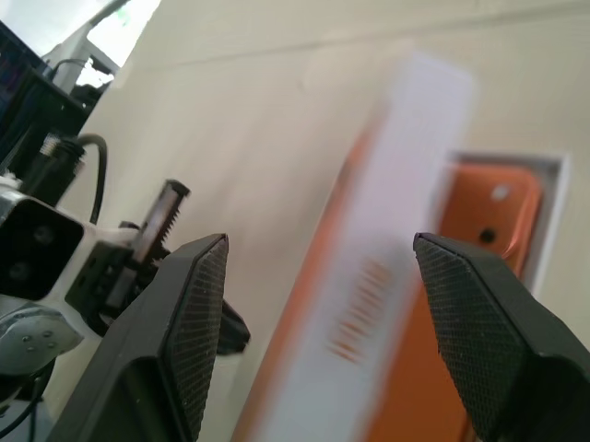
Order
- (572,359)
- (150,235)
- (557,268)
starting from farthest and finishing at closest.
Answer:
(150,235) > (557,268) > (572,359)

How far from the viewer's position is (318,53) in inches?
12.54

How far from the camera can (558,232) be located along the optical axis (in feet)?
0.492

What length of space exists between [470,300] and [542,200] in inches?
4.51

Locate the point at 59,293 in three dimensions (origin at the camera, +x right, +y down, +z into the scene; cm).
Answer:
(-11.7, 3.7, 18.2)

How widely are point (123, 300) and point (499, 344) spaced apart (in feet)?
0.596

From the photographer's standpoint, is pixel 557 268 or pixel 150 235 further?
pixel 150 235

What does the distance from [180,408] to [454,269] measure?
0.062 meters

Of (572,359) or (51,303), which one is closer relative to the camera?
(572,359)

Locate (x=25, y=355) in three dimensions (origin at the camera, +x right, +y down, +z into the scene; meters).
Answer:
(-0.189, 0.097, 0.256)

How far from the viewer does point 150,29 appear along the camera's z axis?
696mm

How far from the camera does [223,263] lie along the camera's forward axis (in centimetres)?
10.0

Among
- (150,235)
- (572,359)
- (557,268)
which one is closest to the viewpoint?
(572,359)

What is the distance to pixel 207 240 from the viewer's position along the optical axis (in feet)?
0.308

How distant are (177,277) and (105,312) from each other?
14.5 centimetres

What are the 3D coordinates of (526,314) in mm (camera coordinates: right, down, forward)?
(42, 17, 63)

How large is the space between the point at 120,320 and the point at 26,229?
135 mm

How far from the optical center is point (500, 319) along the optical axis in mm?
63

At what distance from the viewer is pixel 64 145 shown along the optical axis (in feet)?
0.596

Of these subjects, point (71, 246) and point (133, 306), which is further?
point (71, 246)

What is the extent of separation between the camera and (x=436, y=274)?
0.297ft

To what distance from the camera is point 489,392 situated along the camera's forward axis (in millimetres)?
66
